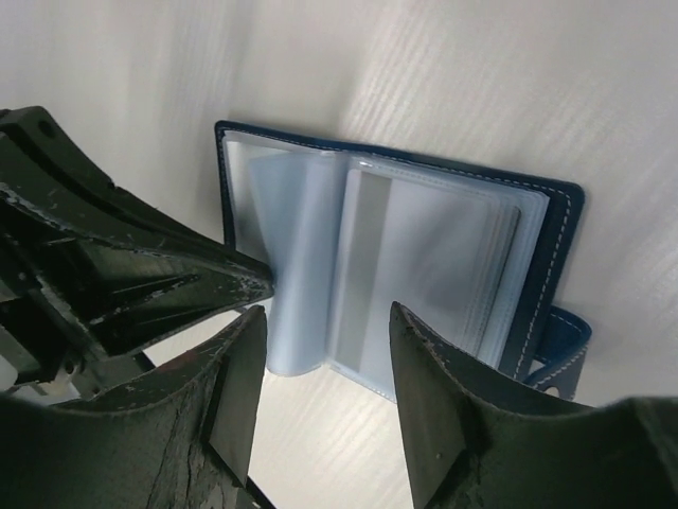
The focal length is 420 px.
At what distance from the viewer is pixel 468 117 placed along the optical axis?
13.9 centimetres

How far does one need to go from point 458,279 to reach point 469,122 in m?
0.055

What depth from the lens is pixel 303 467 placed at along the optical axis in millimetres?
240

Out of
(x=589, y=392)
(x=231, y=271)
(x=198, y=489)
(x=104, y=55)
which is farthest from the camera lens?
(x=104, y=55)

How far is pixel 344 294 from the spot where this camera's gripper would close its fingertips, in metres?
0.036

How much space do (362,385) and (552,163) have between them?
125mm

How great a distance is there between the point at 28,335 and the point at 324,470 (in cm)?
15.9

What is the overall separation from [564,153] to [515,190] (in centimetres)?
1.7

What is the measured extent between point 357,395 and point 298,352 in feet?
0.117

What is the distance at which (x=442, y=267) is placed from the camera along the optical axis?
15.4 cm

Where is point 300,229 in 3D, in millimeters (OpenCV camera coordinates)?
(-16, -12, 177)

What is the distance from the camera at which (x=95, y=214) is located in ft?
0.509

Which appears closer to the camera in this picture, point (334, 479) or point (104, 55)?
point (334, 479)

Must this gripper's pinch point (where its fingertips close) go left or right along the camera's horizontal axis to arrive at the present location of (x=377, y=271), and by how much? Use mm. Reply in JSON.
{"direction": "right", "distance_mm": 20}

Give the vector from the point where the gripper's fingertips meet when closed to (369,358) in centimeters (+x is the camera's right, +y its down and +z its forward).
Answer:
(1.7, 2.5, 3.7)

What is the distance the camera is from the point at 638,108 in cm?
11.3

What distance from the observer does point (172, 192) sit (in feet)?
0.800

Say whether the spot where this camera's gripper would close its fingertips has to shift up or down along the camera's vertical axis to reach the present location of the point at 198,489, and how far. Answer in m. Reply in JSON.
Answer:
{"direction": "down", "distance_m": 0.021}

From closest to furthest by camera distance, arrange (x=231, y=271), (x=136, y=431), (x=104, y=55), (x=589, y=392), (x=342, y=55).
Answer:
(x=136, y=431) → (x=589, y=392) → (x=342, y=55) → (x=231, y=271) → (x=104, y=55)

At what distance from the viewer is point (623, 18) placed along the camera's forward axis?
0.110 m

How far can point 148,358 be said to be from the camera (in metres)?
0.316

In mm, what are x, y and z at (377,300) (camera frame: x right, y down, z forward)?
(16, 18, 174)

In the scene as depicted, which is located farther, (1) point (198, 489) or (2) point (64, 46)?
(2) point (64, 46)

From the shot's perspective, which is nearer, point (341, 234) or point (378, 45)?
point (378, 45)

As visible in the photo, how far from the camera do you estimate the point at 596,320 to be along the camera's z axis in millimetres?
132

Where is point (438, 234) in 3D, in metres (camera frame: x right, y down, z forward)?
(0.036, -0.008, 0.152)
